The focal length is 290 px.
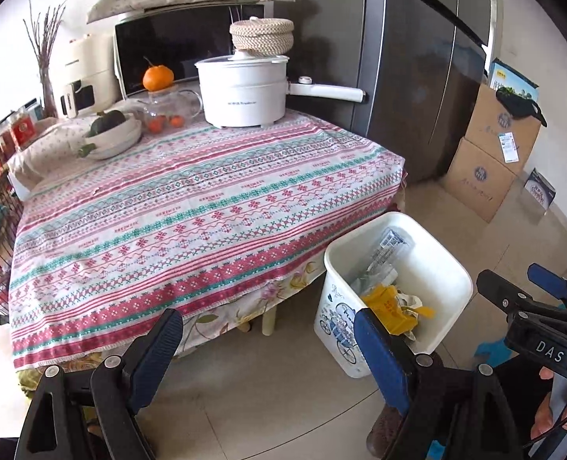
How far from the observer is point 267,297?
32.0 centimetres

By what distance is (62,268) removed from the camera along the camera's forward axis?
24.4 cm

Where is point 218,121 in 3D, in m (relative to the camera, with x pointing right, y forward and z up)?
(-0.155, 0.544, 0.269)

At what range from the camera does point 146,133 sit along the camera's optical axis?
1.829 feet

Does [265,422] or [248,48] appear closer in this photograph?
[265,422]

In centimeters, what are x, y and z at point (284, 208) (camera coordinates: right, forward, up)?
(0.2, 35.6, 3.2)

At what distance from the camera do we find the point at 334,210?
354 millimetres

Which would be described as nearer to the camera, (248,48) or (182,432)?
(182,432)

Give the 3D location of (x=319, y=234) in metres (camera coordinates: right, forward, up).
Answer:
(0.051, 0.340, -0.005)

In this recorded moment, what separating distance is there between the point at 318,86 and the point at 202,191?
1.384 feet

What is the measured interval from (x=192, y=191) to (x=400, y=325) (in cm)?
42.1

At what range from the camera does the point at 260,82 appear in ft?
1.565

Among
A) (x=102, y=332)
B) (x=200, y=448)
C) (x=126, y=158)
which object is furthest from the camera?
(x=126, y=158)

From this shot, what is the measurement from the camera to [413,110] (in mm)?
667

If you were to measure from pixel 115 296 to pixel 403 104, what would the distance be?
84.2 cm

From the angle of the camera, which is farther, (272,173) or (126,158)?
(126,158)

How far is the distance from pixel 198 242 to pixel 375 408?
50.8cm

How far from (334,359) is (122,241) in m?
0.484

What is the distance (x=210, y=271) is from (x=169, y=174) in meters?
0.250

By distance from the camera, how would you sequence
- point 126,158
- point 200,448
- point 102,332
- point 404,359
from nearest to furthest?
point 404,359 < point 102,332 < point 200,448 < point 126,158

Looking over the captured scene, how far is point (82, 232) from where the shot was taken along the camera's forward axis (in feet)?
0.982

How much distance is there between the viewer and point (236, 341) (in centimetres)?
50.8

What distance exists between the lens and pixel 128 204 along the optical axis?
1.159ft
